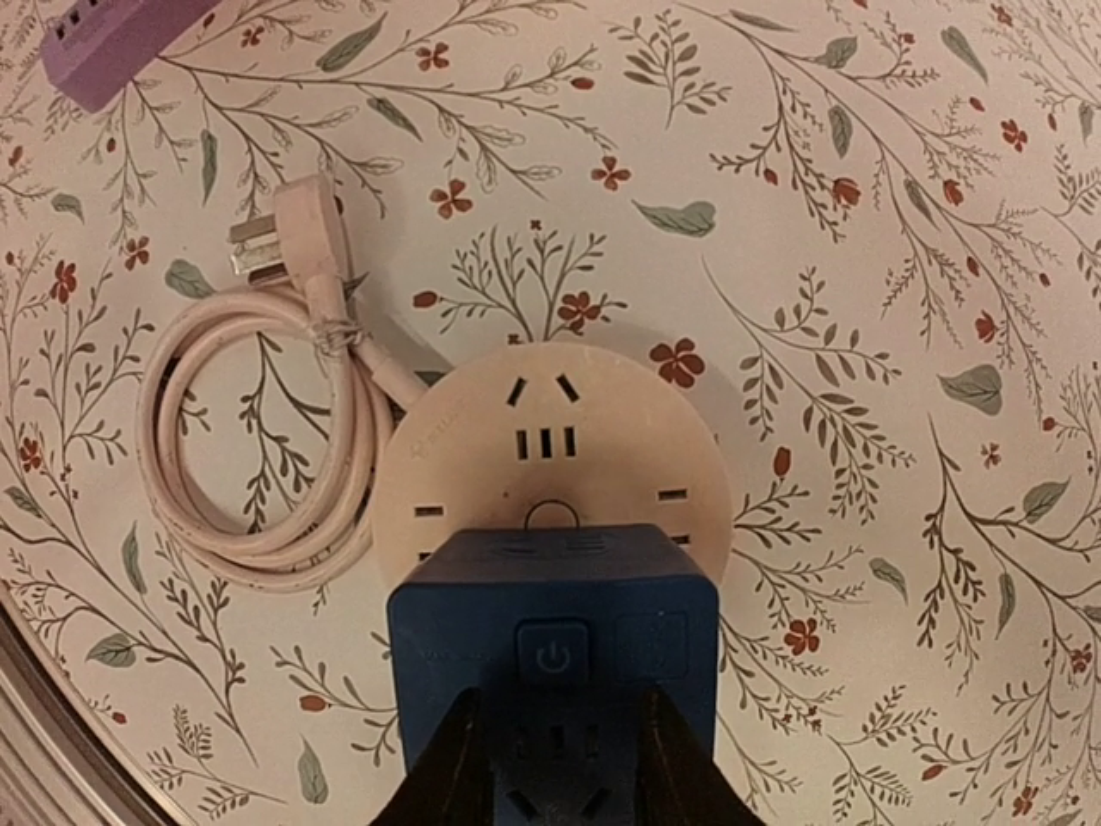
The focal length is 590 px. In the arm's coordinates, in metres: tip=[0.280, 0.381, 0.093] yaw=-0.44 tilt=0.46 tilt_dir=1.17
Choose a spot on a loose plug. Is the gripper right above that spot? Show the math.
Loose plug: pixel (284, 252)
Where the gripper would land: (560, 708)
Error right in the image ≈ -0.078 m
Error up in the image ≈ 0.102 m
Image right, in the arm's axes = (cos(yaw), sin(yaw)) = (cos(-0.44), sin(-0.44)) = (0.905, -0.426)
Image up, in the arm's axes = (-sin(yaw), cos(yaw)) = (0.426, 0.905)
Move = error right × image right + error up × image up = -0.078 × (0.905, -0.426) + 0.102 × (0.426, 0.905) = (-0.027, 0.126) m
Target = tip + move = (0.280, 0.381) + (-0.027, 0.126) = (0.253, 0.507) m
Length of the move = √((-0.027)² + 0.126²) = 0.129 m
Lined up (within 0.02 m)? 0.129 ≥ 0.02, so no
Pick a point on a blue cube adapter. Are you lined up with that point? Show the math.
Blue cube adapter: pixel (553, 592)
Where the gripper would land: (560, 708)
Error right in the image ≈ 0.000 m
Error up in the image ≈ 0.021 m
Image right, in the arm's axes = (cos(yaw), sin(yaw)) = (cos(-0.44), sin(-0.44)) = (0.905, -0.426)
Image up, in the arm's axes = (-sin(yaw), cos(yaw)) = (0.426, 0.905)
Move = error right × image right + error up × image up = 0.000 × (0.905, -0.426) + 0.021 × (0.426, 0.905) = (0.009, 0.019) m
Target = tip + move = (0.280, 0.381) + (0.009, 0.019) = (0.289, 0.400) m
Length of the move = √(0.009² + 0.019²) = 0.021 m
Lined up (within 0.02 m)? 0.021 ≥ 0.02, so no
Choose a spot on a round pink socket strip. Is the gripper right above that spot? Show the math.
Round pink socket strip: pixel (534, 431)
Where the gripper would land: (560, 708)
Error right in the image ≈ -0.006 m
Error up in the image ≈ 0.049 m
Image right, in the arm's axes = (cos(yaw), sin(yaw)) = (cos(-0.44), sin(-0.44)) = (0.905, -0.426)
Image up, in the arm's axes = (-sin(yaw), cos(yaw)) = (0.426, 0.905)
Move = error right × image right + error up × image up = -0.006 × (0.905, -0.426) + 0.049 × (0.426, 0.905) = (0.015, 0.047) m
Target = tip + move = (0.280, 0.381) + (0.015, 0.047) = (0.295, 0.428) m
Length of the move = √(0.015² + 0.047²) = 0.049 m
Lined up (within 0.02 m)? 0.049 ≥ 0.02, so no
